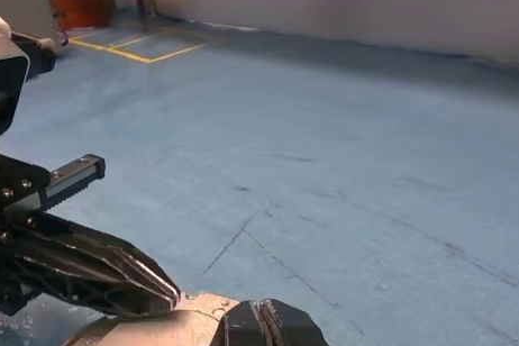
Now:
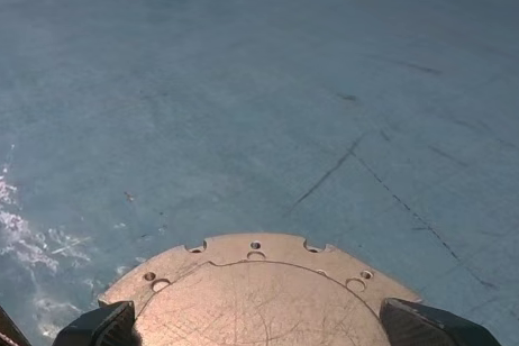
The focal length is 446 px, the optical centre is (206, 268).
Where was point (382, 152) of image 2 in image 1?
[265, 226]
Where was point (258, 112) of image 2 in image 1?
[175, 211]
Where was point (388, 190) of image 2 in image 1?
[268, 253]
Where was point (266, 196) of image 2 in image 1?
[180, 271]
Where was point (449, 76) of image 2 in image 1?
[318, 162]
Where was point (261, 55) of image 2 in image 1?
[177, 167]
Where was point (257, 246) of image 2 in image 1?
hidden
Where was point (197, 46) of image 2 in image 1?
[128, 167]
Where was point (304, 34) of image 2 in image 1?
[211, 146]
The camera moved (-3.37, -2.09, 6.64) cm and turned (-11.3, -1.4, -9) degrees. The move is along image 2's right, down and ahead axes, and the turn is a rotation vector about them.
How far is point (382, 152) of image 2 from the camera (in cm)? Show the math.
Same point in image 1: (265, 226)
Lens distortion: small
With the camera's turn undone = (265, 226) rotated by (11.3, 1.4, 9) degrees = (292, 146)
Parallax in x = 292 - 382 = -90 px
Pixels from centre = 292 - 206 = 86 px
Depth = (focal length * move right - pixels from centre * move ahead) / parallax = (446 * (-3.37) - 86 * 6.64) / (-90) = (-1503.02 - 571.04) / (-90) = -2074.06 / (-90) = 23.0 cm
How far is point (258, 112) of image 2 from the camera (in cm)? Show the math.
Same point in image 1: (175, 211)
Lens distortion: small
With the camera's turn undone = (175, 211) rotated by (11.3, 1.4, 9) degrees = (202, 115)
Parallax in x = 202 - 258 = -56 px
Pixels from centre = 202 - 206 = -4 px
Depth = (focal length * move right - pixels from centre * move ahead) / parallax = (446 * (-3.37) - (-4) * 6.64) / (-56) = (-1503.02 - (-26.56)) / (-56) = -1476.46 / (-56) = 26.4 cm
